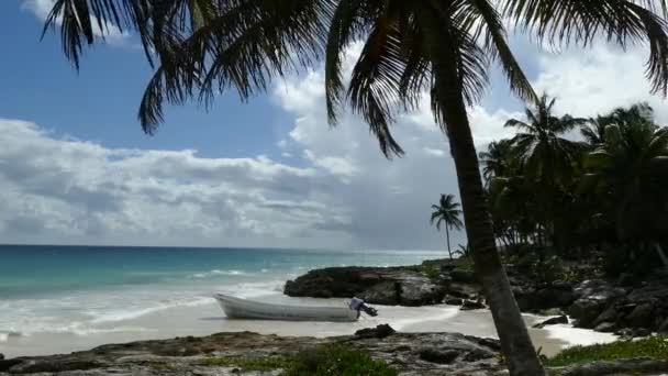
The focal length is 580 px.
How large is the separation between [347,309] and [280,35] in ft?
61.5

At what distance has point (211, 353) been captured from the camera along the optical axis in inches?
462

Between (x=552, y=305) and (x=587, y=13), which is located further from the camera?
(x=552, y=305)

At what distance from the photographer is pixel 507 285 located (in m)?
5.45

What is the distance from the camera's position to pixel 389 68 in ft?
26.9

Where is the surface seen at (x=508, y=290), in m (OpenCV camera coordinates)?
(1.62, 0.95, 5.43)

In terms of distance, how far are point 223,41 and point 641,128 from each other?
28.8 meters

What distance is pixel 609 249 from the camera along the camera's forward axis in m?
36.6

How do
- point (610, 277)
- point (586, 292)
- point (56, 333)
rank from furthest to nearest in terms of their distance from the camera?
point (610, 277)
point (586, 292)
point (56, 333)

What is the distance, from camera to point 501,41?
6508mm

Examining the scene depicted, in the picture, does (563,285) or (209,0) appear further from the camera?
(563,285)

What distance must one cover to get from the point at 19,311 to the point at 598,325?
27172 millimetres

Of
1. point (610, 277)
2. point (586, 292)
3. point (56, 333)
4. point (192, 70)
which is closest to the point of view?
point (192, 70)

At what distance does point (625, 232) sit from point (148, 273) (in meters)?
59.4

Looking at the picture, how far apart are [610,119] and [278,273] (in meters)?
48.1

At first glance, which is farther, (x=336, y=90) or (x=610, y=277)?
(x=610, y=277)

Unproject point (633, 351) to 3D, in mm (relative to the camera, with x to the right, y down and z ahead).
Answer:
(5206, 2837, 10164)

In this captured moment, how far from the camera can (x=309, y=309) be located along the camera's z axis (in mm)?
24859

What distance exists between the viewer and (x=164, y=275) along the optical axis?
68.9 metres

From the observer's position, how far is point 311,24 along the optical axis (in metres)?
7.17

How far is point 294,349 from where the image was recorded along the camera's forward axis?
12.0 m

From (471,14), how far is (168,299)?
109ft

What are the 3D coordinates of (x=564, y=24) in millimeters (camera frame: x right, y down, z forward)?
(2367, -1678, 6012)
